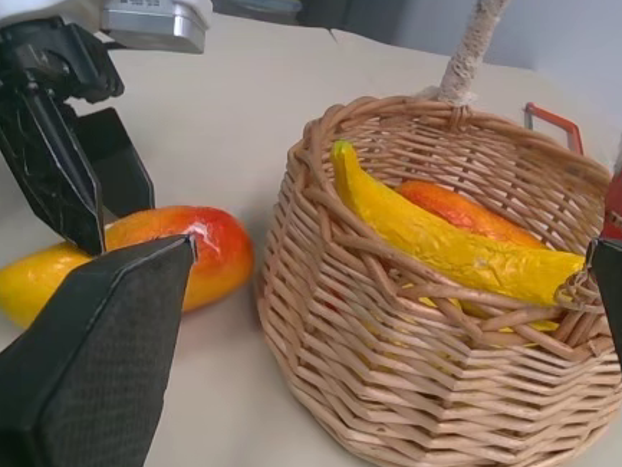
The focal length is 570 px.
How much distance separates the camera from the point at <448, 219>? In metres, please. 0.337
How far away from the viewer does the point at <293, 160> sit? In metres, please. 0.259
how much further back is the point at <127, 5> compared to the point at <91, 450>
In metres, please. 0.178
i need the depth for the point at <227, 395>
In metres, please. 0.271
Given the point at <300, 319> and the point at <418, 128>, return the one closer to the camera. point at <300, 319>
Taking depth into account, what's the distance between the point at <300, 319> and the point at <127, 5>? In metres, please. 0.152
